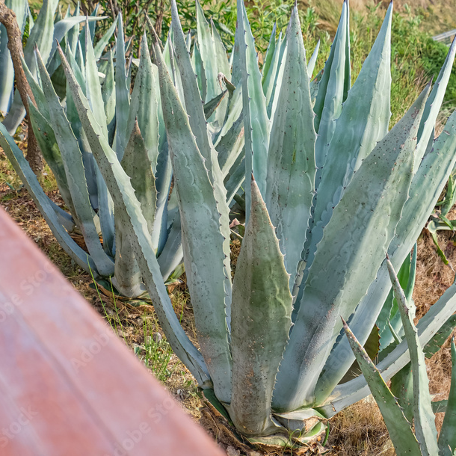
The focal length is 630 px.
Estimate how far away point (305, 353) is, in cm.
172.5
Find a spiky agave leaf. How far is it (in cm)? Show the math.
Location: (347, 260)
Endpoints: (282, 408), (408, 121)
Size in pixels = √((408 - 282)² + (408 - 121)²) = 313 px
True size ≈ 80.4 cm
Depth = focal length × true size / size in pixels = 630 × 80.4 / 313 = 161.8 cm
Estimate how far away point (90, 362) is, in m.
0.681
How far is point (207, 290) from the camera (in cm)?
171.6
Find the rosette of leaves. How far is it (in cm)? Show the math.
Location: (289, 220)
Endpoints: (276, 444), (294, 9)
Size in pixels = √((294 - 276)² + (444 - 9)²) = 435 px
True size ≈ 118.7 cm
Depth = focal length × true size / size in pixels = 630 × 118.7 / 435 = 171.9 cm
